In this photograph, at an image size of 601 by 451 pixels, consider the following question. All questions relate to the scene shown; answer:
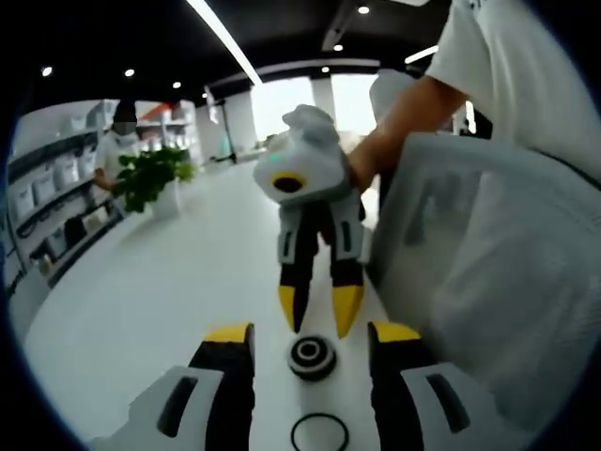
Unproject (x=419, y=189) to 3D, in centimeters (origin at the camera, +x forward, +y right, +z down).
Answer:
(20.3, 13.1, -4.8)

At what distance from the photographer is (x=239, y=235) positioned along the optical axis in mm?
404

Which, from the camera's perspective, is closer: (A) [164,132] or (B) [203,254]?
(B) [203,254]

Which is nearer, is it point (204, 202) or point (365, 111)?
point (204, 202)

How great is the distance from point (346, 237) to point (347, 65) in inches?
222.72

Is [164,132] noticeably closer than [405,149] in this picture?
No

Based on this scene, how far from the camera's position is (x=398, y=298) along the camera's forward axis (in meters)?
0.209

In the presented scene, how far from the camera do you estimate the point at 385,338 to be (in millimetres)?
81

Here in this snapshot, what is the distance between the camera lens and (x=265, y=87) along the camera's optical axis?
4092 mm

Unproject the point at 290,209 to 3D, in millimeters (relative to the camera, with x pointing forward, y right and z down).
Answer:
(204, -17, -23)

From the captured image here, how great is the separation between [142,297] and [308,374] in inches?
12.37

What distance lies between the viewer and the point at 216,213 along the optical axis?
55.7cm

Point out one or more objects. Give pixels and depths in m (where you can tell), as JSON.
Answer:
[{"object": "loose black ring", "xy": [319, 432]}, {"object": "potted plant", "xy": [150, 178], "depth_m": 0.530}, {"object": "wheel", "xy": [312, 357], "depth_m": 0.141}]

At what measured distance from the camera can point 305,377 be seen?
135 mm

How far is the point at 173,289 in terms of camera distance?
0.872ft

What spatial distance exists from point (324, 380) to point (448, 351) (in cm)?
11.6

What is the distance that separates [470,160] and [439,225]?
77mm

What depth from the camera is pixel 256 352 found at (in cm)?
16.8
